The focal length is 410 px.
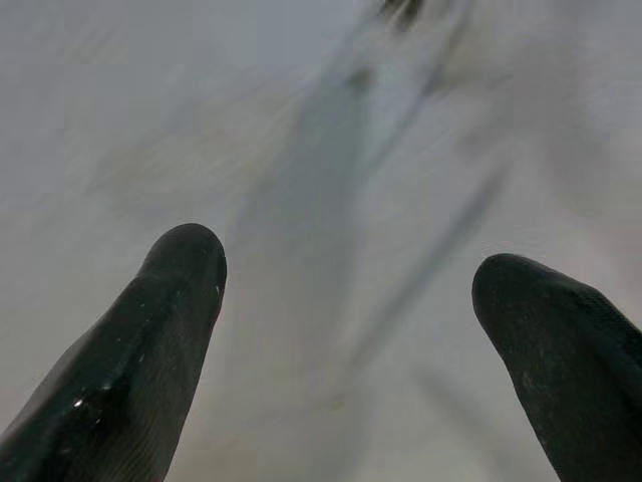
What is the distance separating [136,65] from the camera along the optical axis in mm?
125

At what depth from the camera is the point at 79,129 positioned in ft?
0.425

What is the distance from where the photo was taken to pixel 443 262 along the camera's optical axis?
0.206m

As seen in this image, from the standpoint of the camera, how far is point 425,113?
0.161 meters

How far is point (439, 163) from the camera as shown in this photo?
176mm

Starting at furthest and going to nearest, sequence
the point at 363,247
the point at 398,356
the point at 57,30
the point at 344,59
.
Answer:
the point at 398,356
the point at 363,247
the point at 344,59
the point at 57,30

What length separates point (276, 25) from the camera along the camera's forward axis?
130 mm

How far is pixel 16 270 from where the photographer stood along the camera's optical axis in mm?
148

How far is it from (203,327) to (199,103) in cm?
8.3

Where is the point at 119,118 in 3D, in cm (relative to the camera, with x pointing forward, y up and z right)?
(13.1, 4.1, -6.6)

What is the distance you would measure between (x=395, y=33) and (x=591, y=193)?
13.7 cm

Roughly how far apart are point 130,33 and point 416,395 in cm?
23.9

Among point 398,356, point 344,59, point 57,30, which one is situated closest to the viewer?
point 57,30

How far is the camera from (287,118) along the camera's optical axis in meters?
0.148

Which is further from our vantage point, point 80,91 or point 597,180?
point 597,180

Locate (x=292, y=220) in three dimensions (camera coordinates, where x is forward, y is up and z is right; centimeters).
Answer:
(17.1, 1.0, -1.3)

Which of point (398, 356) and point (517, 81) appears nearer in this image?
point (517, 81)

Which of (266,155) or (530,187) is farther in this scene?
(530,187)

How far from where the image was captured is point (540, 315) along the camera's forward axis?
0.254ft

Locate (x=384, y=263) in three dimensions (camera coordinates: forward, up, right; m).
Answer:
(0.197, -0.010, 0.030)

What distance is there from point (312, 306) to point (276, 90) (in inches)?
3.99

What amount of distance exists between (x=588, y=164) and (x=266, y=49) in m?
0.162

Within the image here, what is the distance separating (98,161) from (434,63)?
12.5cm
